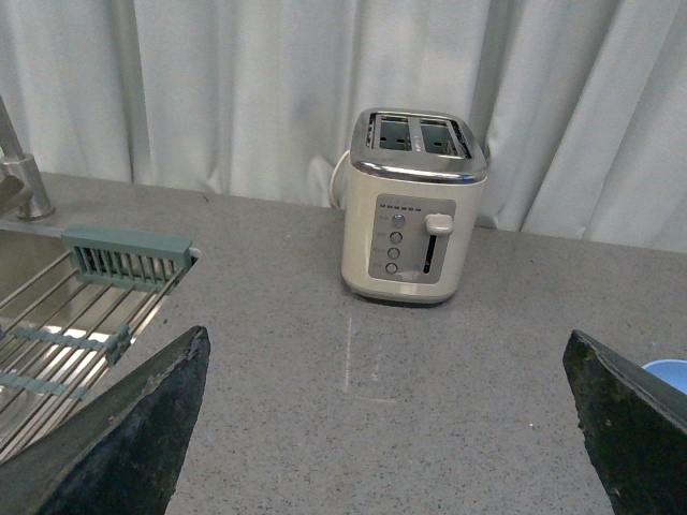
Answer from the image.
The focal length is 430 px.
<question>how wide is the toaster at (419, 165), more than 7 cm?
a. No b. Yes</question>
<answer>b</answer>
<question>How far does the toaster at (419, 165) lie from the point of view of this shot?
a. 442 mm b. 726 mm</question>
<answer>a</answer>
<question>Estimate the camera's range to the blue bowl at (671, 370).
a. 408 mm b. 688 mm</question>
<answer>a</answer>
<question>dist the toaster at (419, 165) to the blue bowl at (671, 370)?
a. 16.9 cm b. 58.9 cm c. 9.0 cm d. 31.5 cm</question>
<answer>d</answer>
